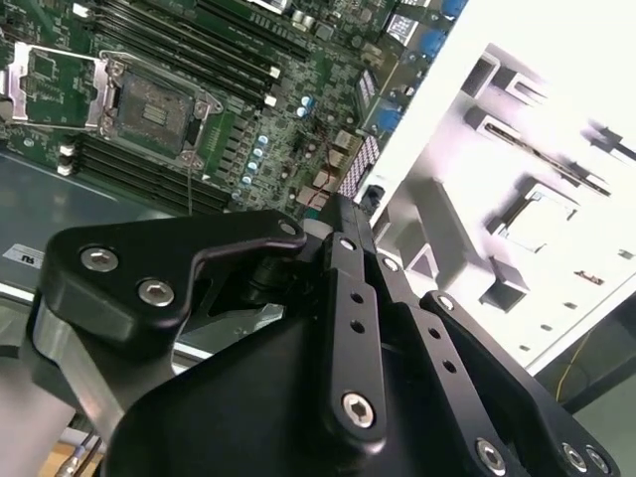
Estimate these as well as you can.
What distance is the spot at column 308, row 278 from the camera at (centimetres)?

Around 11.5 centimetres.

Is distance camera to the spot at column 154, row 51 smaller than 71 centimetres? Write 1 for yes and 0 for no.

1

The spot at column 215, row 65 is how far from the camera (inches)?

Around 12.2 inches.

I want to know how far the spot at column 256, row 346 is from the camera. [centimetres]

Around 7.8 centimetres.

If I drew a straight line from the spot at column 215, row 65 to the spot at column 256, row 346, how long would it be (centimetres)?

Around 28.8 centimetres.

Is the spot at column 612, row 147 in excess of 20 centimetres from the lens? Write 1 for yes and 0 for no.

1

